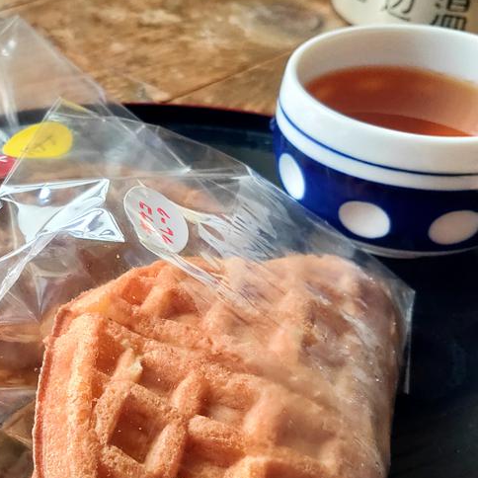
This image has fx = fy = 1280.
* **the yellow sticker label at [39, 141] camera range:** 395 mm
* **the yellow sticker label at [39, 141] end-to-end length:** 21 mm
